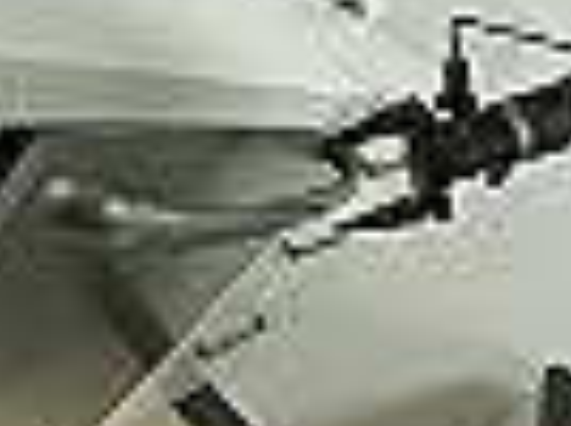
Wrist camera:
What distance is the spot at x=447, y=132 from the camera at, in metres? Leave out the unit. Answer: 0.768
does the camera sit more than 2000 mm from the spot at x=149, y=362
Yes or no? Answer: no
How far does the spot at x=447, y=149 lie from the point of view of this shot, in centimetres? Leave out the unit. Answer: 76.6
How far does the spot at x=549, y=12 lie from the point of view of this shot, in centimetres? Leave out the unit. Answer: 135.7
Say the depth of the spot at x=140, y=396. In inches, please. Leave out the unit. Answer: 48.5
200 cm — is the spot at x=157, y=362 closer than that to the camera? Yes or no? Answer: yes
